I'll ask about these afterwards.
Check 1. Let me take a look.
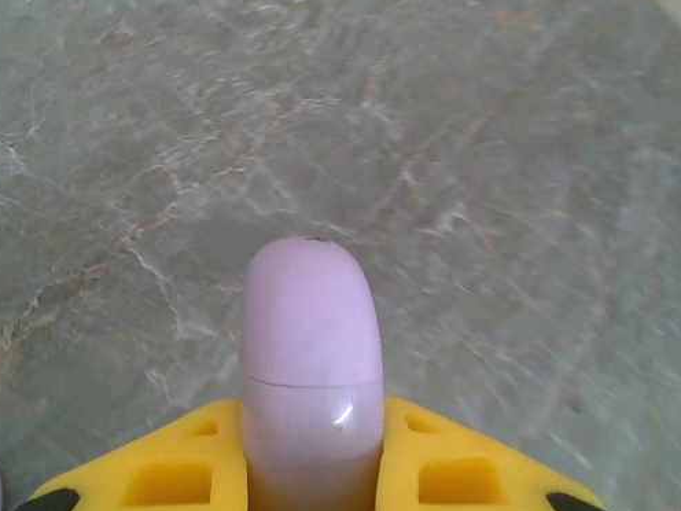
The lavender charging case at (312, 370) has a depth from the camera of 69 mm.
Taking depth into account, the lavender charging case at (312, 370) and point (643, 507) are 245 mm apart.
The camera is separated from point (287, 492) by 69 mm.
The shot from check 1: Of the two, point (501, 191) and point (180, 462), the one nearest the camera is point (180, 462).
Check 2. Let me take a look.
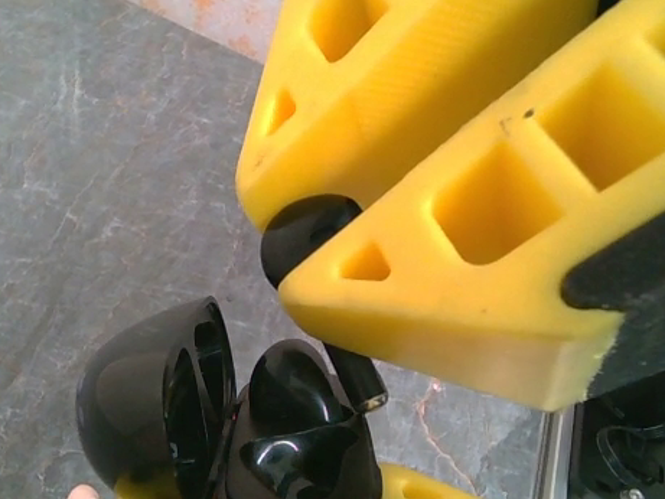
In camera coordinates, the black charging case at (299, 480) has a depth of 70 mm.
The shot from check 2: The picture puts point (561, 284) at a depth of 52 mm.
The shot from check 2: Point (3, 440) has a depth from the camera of 268 mm.
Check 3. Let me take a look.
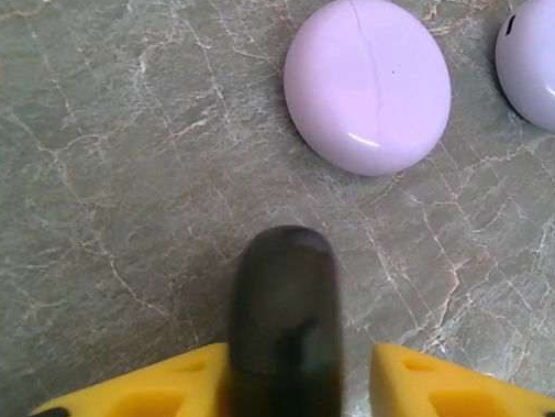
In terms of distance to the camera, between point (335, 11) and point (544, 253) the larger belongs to point (544, 253).
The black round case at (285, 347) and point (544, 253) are 127 mm apart.
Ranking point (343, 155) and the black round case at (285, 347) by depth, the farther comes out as point (343, 155).
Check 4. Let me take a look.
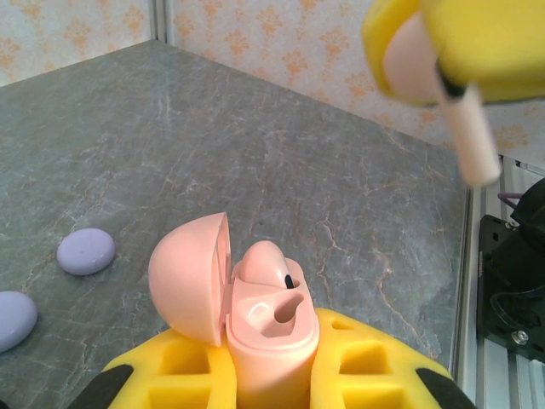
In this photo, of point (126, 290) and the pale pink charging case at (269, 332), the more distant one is point (126, 290).
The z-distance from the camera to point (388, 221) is 435 mm.
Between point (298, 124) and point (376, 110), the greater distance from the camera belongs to point (376, 110).
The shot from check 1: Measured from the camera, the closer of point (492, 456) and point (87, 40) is point (492, 456).
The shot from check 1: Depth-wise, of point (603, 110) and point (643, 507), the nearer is point (643, 507).
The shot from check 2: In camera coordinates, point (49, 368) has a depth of 306 mm.
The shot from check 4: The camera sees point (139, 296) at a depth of 306 mm.
